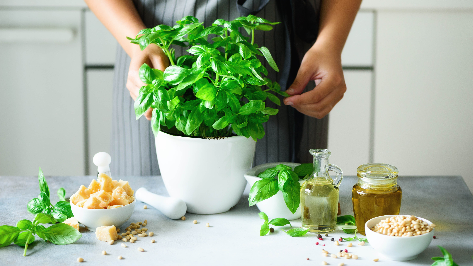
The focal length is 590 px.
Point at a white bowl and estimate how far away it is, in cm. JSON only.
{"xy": [397, 242], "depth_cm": 89.2}
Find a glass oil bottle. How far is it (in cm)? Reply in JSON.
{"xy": [320, 194], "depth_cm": 99.2}
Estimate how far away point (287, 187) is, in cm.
100.6
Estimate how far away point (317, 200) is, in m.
0.993
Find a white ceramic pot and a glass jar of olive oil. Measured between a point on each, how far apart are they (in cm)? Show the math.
White ceramic pot: pixel (205, 170), depth ≈ 105.1 cm
Glass jar of olive oil: pixel (375, 193), depth ≈ 96.8 cm
Offset in the image plane ≈ 28.5 cm
Depth offset = 105.1 - 96.8 = 8.3 cm
Straight-line distance = sqrt(offset in the image plane^2 + depth offset^2) = sqrt(28.5^2 + 8.3^2) = 29.7 cm
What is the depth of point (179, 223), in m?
1.065
